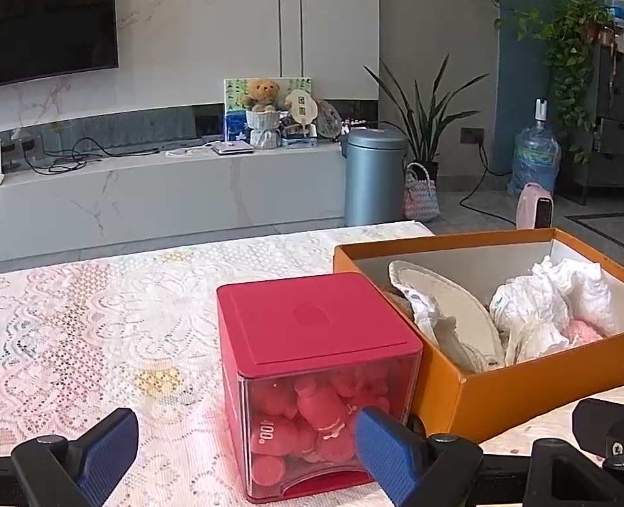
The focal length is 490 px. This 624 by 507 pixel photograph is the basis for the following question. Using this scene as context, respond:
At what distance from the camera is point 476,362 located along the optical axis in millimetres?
342

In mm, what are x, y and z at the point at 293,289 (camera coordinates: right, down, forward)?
(-14, 26, 357)

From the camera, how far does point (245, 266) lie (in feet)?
2.196

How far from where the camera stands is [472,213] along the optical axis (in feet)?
7.307

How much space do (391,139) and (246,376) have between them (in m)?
1.671

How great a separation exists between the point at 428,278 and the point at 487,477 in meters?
0.366

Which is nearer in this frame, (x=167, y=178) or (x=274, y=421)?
(x=274, y=421)

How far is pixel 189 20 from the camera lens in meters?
1.798

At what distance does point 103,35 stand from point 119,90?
0.261 metres

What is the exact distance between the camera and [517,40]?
2.319 metres

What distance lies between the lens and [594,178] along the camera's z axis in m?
2.520

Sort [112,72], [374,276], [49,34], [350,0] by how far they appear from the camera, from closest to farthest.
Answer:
1. [374,276]
2. [49,34]
3. [112,72]
4. [350,0]

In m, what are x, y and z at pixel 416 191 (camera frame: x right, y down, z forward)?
(0.446, -0.268, 2.028)

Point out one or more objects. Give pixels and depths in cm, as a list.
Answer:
- red cube container [313,379]: 28.1 cm

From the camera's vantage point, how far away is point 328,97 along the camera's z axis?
213.3 centimetres

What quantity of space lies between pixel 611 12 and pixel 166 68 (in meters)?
2.646

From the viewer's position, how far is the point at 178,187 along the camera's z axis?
1808mm

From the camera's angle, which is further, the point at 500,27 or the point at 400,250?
the point at 500,27
